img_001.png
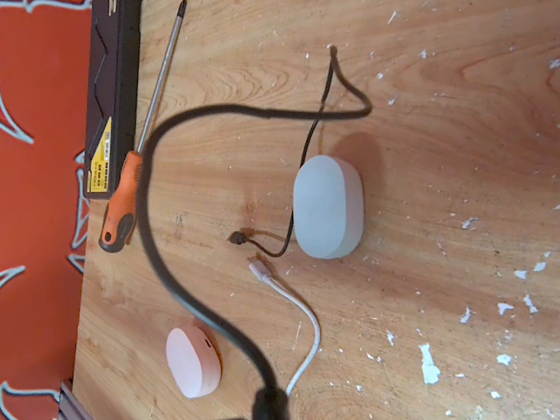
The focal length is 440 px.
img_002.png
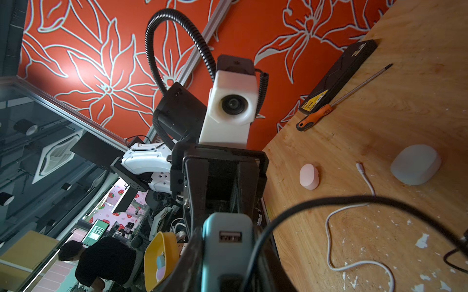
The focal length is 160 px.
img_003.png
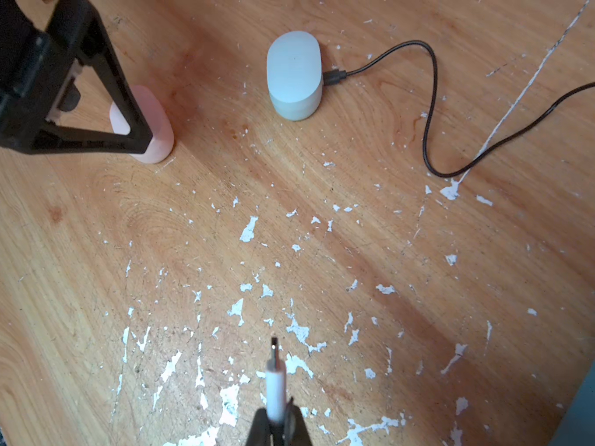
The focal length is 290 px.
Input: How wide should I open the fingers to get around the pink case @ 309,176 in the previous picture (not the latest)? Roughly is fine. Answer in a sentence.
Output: Width-wise, the pink case @ 309,176 in the previous picture (not the latest) comes in at 4 cm.
